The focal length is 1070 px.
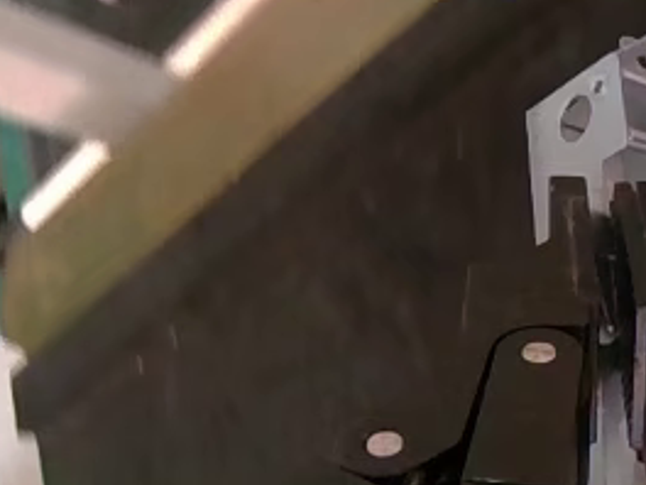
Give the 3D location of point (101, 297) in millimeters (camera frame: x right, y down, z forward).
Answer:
(-65, 17, 346)

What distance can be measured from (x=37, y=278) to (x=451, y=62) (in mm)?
172

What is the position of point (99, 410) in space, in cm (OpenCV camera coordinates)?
(-6.3, 4.9, 33.4)

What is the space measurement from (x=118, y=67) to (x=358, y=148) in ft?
0.609

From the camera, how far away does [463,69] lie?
0.859 feet

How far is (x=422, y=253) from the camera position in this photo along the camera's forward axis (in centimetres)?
26.0

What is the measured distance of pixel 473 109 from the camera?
0.258 meters

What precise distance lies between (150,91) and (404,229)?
210mm

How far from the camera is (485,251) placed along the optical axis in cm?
24.6

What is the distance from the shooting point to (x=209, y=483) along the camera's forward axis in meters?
0.295

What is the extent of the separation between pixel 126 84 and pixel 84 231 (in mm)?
98

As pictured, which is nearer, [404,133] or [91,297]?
[404,133]

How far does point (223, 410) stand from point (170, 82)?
19.8 centimetres

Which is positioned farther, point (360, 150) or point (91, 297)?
point (91, 297)

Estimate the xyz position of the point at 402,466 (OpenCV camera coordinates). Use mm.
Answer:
(8, 22, 107)

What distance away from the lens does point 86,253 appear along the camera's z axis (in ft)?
1.172

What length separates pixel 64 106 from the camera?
1.405 ft

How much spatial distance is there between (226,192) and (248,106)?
0.026 meters

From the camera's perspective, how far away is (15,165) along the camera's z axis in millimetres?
1309

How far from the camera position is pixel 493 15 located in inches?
10.22
